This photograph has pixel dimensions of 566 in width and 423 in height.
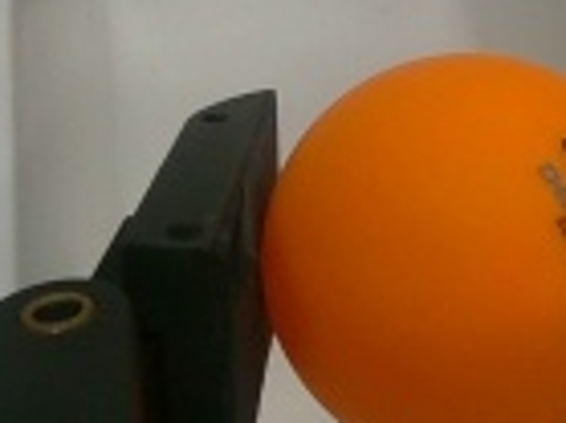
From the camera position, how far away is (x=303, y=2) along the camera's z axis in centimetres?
22.1

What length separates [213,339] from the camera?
0.259 feet

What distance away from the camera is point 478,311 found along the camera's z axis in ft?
0.255

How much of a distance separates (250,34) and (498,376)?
153 millimetres

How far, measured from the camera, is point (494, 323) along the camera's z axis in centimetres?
7.8

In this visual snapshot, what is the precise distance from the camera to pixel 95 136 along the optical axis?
19.4 cm

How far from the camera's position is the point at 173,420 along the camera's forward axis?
8.2 centimetres

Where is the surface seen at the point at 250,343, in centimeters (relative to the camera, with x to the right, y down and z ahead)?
(-0.3, 1.3, 8.6)

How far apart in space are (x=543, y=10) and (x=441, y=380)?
0.372ft

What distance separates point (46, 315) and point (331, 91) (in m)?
0.146

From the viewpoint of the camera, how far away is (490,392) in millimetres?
80

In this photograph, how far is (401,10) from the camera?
8.71 inches

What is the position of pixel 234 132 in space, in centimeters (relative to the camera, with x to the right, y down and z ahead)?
(-0.5, -0.9, 9.8)

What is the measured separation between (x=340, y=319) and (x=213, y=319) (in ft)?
0.040

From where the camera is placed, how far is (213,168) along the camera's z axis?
9.0 centimetres

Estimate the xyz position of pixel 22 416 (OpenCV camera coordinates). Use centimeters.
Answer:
(-1.8, 1.4, 6.3)
